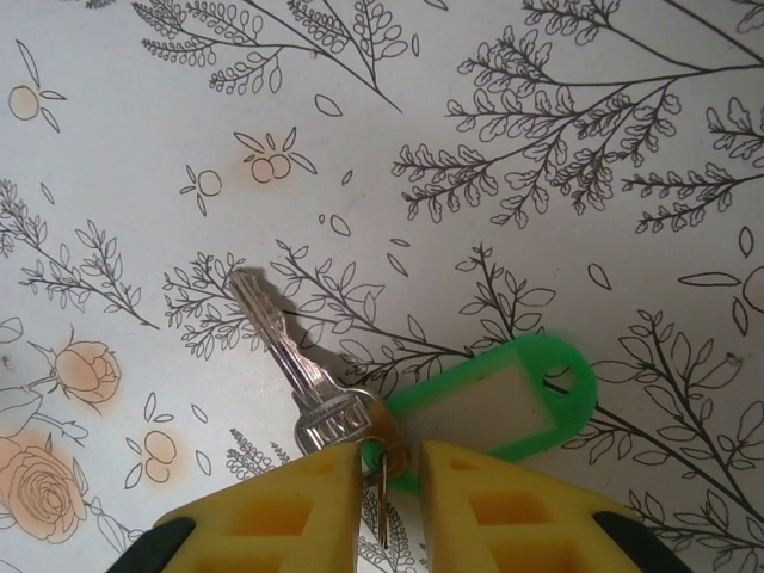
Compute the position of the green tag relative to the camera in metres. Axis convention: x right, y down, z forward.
(0.021, 0.024, 0.092)

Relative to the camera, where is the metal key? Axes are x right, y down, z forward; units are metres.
(-0.010, 0.027, 0.099)

